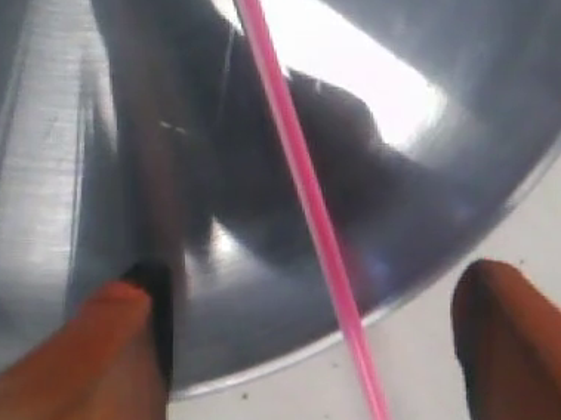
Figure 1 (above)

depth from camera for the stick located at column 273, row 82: 16.8 cm
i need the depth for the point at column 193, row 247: 17.6 cm
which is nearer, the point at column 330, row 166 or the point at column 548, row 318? The point at column 548, row 318
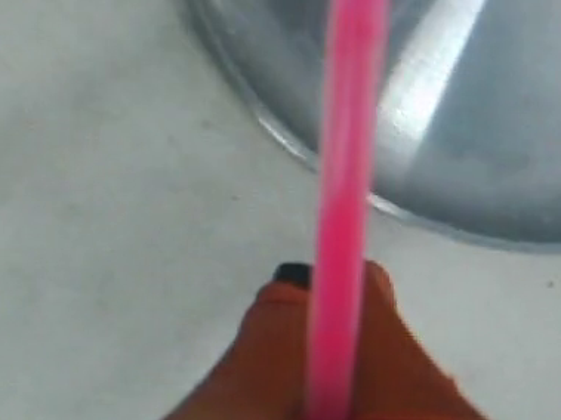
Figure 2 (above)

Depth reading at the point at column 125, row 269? 21.8 cm
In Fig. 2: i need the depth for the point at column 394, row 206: 21.7 cm
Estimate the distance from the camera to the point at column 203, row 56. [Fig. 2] 22.3 cm
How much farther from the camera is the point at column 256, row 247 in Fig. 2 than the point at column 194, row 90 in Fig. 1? 5.4 cm
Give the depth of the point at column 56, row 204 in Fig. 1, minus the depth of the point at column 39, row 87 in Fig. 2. -4.4 cm
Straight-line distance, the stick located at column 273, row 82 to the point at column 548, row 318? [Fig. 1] 9.1 cm
